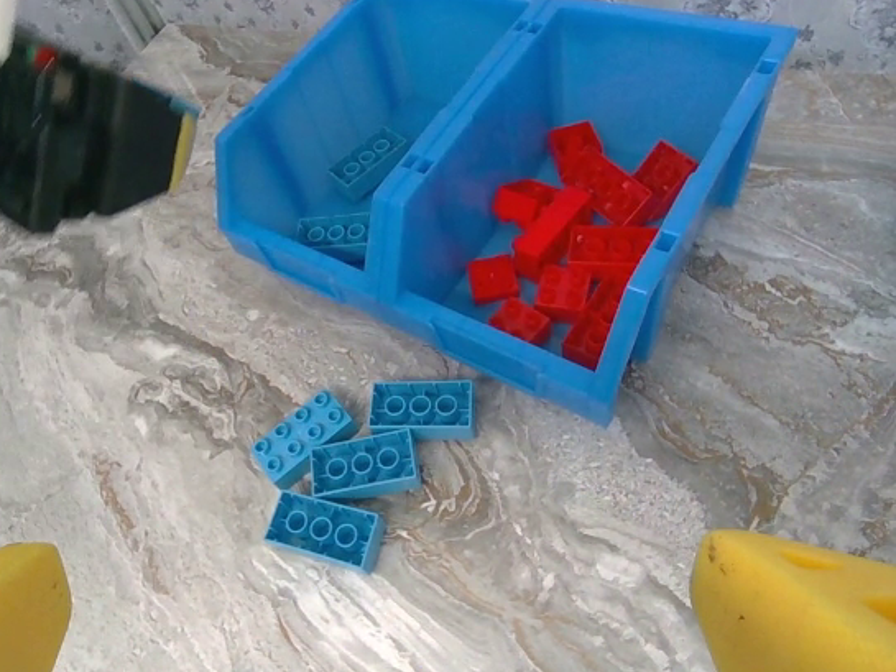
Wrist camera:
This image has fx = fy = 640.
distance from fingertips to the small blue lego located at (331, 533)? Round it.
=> 0.29 m.
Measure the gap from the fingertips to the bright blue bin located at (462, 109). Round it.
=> 0.35 m.
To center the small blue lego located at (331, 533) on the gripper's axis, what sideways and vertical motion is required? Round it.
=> Left 0.02 m / down 0.19 m.
